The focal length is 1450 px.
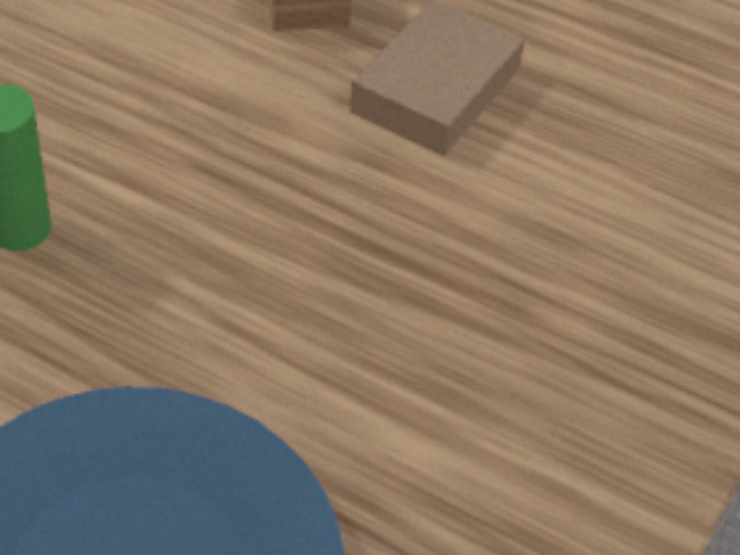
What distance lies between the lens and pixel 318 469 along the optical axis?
0.63 meters

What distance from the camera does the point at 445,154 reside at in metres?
0.76

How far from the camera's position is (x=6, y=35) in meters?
0.80

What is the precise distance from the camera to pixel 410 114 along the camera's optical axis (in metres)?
0.75

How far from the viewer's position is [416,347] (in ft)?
2.22

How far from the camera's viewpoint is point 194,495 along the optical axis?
2.001ft

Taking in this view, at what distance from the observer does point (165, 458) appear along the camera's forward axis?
61.6 centimetres

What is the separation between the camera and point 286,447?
0.61 meters

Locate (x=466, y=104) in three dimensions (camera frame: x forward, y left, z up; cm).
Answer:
(75.0, -4.7, 8.7)

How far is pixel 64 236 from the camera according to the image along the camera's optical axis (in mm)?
704
